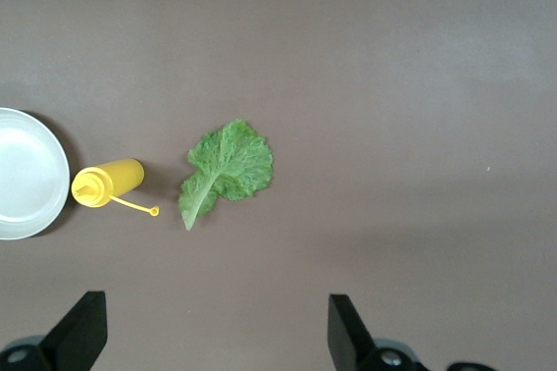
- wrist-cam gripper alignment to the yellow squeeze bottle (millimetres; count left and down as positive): (155, -5)
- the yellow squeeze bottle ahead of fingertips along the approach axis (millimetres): 272
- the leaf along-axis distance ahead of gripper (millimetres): 399
